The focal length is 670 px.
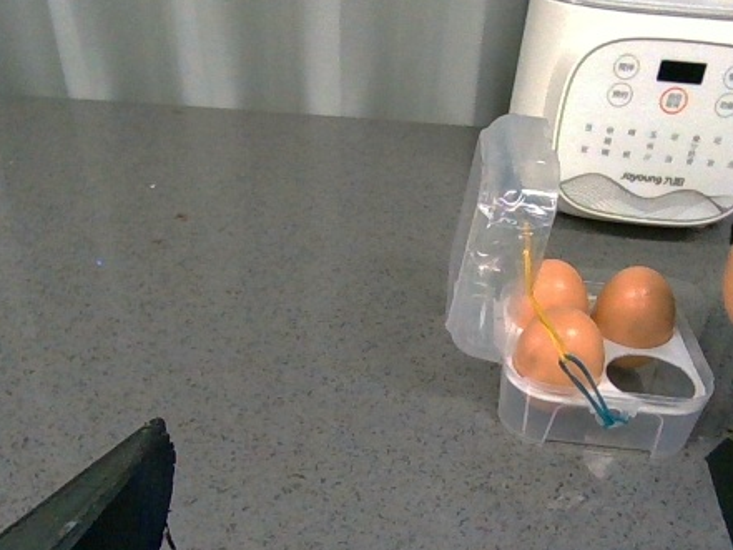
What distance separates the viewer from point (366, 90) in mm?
780

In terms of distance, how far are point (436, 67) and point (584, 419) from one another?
540mm

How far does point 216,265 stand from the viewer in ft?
1.54

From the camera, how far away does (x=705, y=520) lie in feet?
0.94

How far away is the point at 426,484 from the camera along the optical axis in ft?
0.98

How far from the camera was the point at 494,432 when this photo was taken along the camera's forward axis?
1.082ft

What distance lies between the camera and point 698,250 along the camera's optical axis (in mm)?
522

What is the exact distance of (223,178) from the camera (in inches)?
24.04

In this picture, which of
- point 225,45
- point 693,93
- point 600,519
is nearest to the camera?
point 600,519

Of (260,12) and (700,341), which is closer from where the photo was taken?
(700,341)

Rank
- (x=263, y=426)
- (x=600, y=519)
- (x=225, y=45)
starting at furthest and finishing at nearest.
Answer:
(x=225, y=45) > (x=263, y=426) > (x=600, y=519)

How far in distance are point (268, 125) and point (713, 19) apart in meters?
0.46

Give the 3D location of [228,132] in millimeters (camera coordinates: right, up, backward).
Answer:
(-148, 153, -726)

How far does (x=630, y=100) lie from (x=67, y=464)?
1.399 feet

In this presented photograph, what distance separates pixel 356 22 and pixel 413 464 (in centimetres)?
57.0

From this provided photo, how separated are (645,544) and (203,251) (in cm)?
34.5

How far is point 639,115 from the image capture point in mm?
479

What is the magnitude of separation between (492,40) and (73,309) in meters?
0.53

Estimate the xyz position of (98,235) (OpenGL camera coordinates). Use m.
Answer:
(-0.201, 0.030, -0.505)

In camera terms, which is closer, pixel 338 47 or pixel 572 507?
pixel 572 507

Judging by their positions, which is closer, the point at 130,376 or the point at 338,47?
the point at 130,376

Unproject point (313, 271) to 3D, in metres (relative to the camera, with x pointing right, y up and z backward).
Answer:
(-0.037, 0.002, -0.468)

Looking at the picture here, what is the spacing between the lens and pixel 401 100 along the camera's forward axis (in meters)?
0.78
